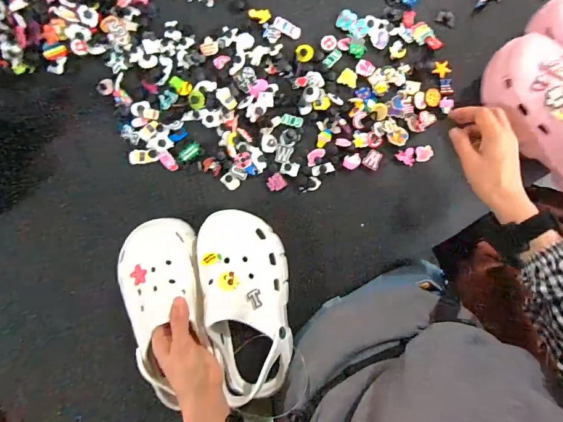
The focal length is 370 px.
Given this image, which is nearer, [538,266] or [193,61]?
[538,266]

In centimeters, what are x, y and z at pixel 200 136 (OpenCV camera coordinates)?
(-11.8, -11.0, 55.2)

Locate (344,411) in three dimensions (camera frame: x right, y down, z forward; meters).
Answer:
(0.056, 0.177, 0.318)

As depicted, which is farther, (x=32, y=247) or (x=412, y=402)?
(x=32, y=247)

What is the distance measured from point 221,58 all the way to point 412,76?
0.285m

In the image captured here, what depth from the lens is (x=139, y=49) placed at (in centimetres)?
55.4

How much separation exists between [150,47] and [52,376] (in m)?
0.609

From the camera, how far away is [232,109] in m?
0.547

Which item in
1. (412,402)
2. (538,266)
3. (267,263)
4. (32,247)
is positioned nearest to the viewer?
(412,402)

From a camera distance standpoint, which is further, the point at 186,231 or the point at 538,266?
the point at 186,231

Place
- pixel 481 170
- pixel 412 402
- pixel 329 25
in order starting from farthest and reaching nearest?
pixel 329 25
pixel 481 170
pixel 412 402

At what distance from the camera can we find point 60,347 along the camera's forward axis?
28.37 inches

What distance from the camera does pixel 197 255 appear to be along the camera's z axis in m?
0.492

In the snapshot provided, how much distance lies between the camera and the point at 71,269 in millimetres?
731

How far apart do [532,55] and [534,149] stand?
0.392 feet

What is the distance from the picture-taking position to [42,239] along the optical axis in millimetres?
687

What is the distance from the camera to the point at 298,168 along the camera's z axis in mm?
539

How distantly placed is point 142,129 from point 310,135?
0.804 ft

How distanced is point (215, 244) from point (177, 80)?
0.259 m

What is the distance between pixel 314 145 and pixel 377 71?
145mm

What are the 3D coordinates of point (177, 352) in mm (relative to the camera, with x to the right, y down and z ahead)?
(-115, 159, 422)

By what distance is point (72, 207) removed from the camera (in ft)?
2.325

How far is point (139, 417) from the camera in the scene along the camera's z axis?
767mm
